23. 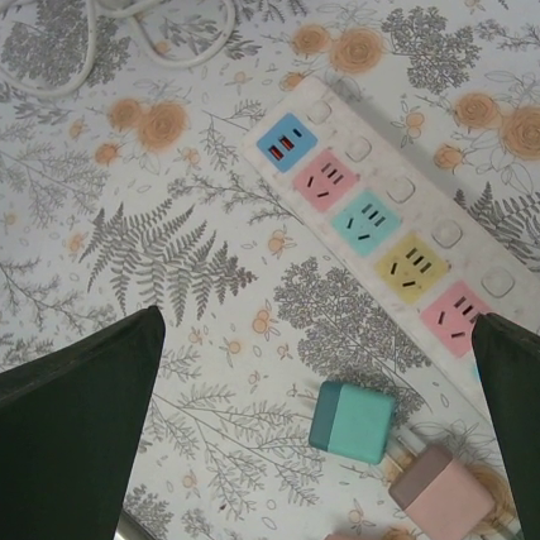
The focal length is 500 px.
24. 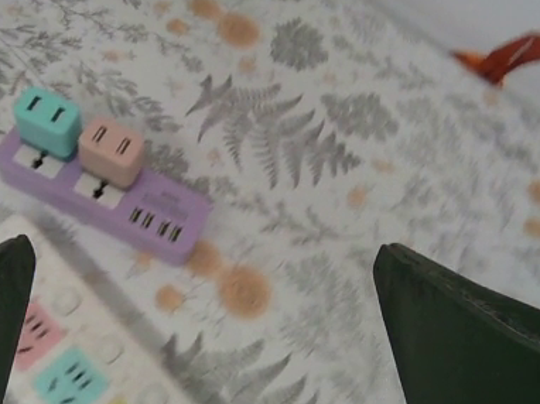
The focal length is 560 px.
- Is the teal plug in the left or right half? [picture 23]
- right
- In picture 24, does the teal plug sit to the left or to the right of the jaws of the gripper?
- left
